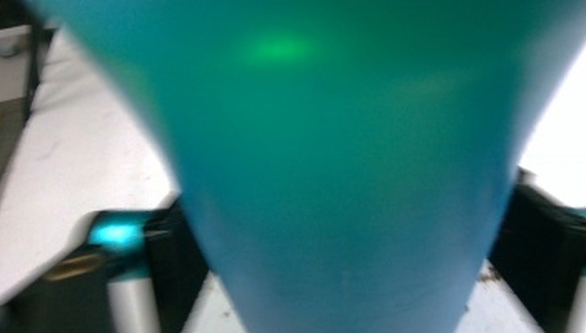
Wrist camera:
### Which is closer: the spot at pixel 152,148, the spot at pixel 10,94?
The spot at pixel 152,148 is closer.

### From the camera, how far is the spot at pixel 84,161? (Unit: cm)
I'd estimate 24.3 centimetres.

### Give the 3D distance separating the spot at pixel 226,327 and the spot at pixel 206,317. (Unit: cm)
Just about 1.1 centimetres.

